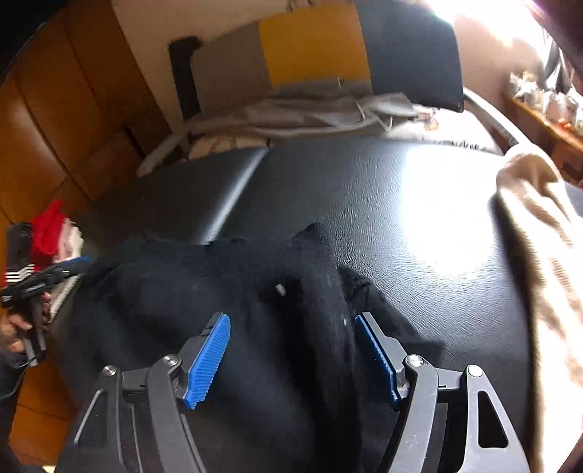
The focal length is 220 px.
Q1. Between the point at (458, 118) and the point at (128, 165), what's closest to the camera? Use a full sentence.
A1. Of the point at (458, 118) and the point at (128, 165), the one in front from the camera's view is the point at (458, 118).

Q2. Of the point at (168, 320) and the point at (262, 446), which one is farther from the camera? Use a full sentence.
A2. Between the point at (262, 446) and the point at (168, 320), the object deeper in the scene is the point at (168, 320).

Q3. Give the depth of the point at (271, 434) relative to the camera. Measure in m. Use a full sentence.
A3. The depth of the point at (271, 434) is 0.112 m.

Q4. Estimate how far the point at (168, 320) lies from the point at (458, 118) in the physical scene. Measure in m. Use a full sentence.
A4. As the crow flies, the point at (458, 118) to the point at (168, 320) is 0.818 m.

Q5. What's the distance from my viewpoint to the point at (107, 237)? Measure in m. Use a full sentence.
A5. Measured from the camera, the point at (107, 237) is 0.366 m away.

